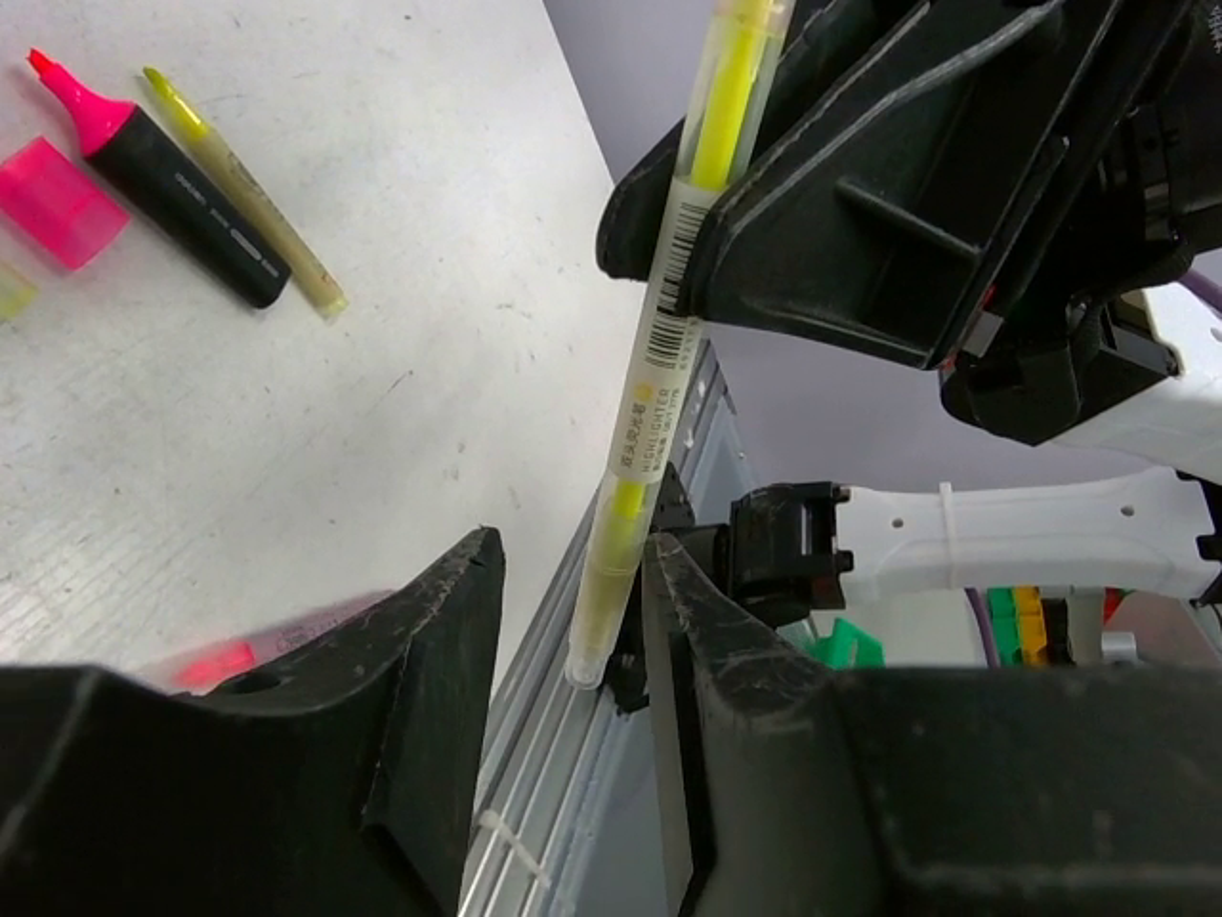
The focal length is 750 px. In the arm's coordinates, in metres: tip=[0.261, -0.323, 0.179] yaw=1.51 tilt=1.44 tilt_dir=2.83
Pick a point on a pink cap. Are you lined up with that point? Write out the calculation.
Pink cap: at (48, 195)
Where the gripper would land, going straight down: (93, 621)
Gap right in the picture ≈ -0.053 m
Gap up in the picture ≈ 0.113 m
Picture right, in the arm's axes = (cos(yaw), sin(yaw)) = (cos(1.51), sin(1.51)) = (0.061, 0.998)
Picture up, in the arm's axes = (-sin(yaw), cos(yaw)) = (-0.998, 0.061)
Move = gap right × picture right + gap up × picture up = -0.053 × (0.061, 0.998) + 0.113 × (-0.998, 0.061) = (-0.116, -0.046) m
Target = tip + move = (0.261, -0.323) + (-0.116, -0.046) = (0.145, -0.369) m
Distance to move = √((-0.116)² + (-0.046)²) = 0.125 m
Lined up (within 0.02 m)? 0.125 ≥ 0.02, so no
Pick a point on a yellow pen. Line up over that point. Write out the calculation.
Yellow pen: at (218, 161)
Where the gripper would land, going straight down: (93, 621)
Gap right in the picture ≈ -0.008 m (measured parallel to the ground, though from here the point appears right of the landing spot)
Gap up in the picture ≈ 0.167 m
Picture right, in the arm's axes = (cos(yaw), sin(yaw)) = (cos(1.51), sin(1.51)) = (0.061, 0.998)
Picture up, in the arm's axes = (-sin(yaw), cos(yaw)) = (-0.998, 0.061)
Move = gap right × picture right + gap up × picture up = -0.008 × (0.061, 0.998) + 0.167 × (-0.998, 0.061) = (-0.167, 0.002) m
Target = tip + move = (0.261, -0.323) + (-0.167, 0.002) = (0.094, -0.321) m
Distance to move = √((-0.167)² + 0.002²) = 0.167 m
Already lined up (within 0.02 m)? 0.167 ≥ 0.02, so no
